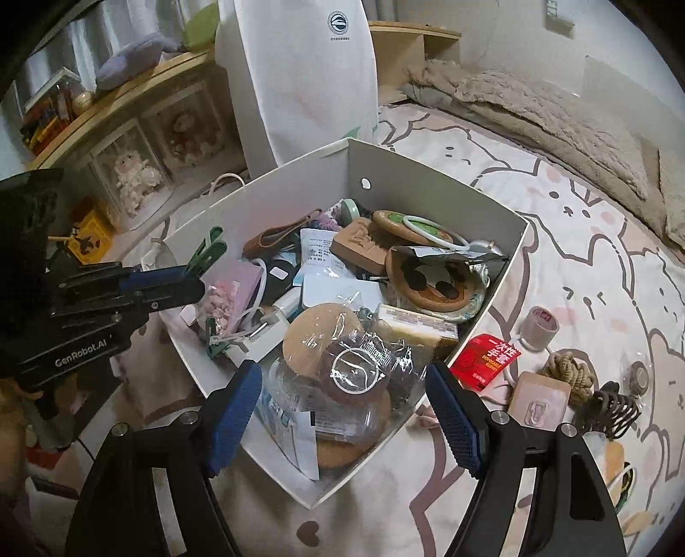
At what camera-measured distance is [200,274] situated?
163 millimetres

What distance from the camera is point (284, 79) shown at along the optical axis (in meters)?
0.271

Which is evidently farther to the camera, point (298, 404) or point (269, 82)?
point (269, 82)

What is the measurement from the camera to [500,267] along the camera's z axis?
0.261 meters

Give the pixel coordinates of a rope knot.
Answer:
(570, 373)

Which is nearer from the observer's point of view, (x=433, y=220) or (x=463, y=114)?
(x=433, y=220)

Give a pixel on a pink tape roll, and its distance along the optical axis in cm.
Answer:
(542, 328), 23.4 cm

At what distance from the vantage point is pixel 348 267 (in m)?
0.286

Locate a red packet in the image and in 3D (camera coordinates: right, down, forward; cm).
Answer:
(486, 362), at (13.9, 6.6, 22.8)

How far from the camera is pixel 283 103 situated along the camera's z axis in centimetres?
29.8

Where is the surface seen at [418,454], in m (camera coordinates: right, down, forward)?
(0.069, 0.149, 0.208)

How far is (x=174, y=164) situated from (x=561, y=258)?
791 millimetres

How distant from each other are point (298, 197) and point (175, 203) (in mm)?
314

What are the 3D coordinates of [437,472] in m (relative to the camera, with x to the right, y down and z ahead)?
(0.086, 0.164, 0.195)

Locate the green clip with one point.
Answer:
(210,253)

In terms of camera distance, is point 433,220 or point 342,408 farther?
point 433,220

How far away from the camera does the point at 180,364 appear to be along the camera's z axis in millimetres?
265

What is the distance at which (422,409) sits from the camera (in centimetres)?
21.9

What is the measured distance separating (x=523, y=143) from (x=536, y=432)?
82.0 cm

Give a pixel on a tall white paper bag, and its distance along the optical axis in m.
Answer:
[308,77], 0.285 m

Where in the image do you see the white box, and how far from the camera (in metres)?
[428, 193], 0.298 metres

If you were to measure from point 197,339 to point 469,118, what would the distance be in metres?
0.871

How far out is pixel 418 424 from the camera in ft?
0.740
